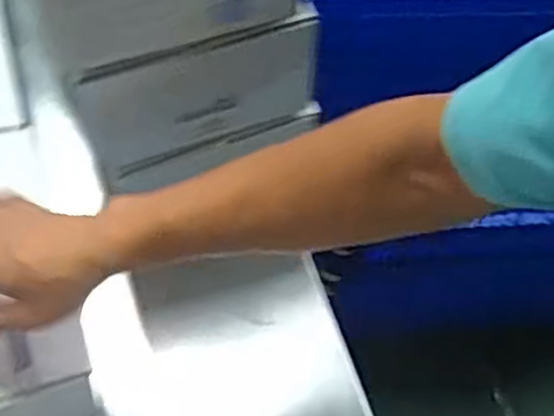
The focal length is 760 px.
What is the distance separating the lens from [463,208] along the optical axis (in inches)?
17.37

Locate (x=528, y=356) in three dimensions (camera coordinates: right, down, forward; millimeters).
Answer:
(439, 258, 1347)

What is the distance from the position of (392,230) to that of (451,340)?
961 millimetres

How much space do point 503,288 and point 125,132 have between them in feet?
2.81

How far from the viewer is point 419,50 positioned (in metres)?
1.39

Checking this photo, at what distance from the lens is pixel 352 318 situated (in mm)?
1358

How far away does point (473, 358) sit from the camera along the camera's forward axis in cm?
137.0

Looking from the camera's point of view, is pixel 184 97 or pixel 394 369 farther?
pixel 394 369

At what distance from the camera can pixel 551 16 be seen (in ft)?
4.50

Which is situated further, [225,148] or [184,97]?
[225,148]

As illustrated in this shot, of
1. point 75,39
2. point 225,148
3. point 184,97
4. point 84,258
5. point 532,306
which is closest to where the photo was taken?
point 84,258

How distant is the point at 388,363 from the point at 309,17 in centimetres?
89.6

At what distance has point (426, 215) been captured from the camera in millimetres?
448

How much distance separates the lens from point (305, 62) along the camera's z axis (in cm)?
66.6

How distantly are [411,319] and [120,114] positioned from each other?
0.84 meters

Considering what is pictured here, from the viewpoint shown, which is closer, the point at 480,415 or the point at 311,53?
the point at 311,53

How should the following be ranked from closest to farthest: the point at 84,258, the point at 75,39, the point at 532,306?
the point at 84,258 < the point at 75,39 < the point at 532,306

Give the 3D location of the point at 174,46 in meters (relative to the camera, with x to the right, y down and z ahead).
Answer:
(-0.079, -0.124, 0.581)

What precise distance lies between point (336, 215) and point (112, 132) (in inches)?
10.97

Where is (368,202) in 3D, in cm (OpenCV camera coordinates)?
(5.3, -0.3, 43.9)

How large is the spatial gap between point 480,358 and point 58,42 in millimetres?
1047

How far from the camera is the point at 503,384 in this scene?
4.495 feet

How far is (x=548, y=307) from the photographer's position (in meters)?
1.32
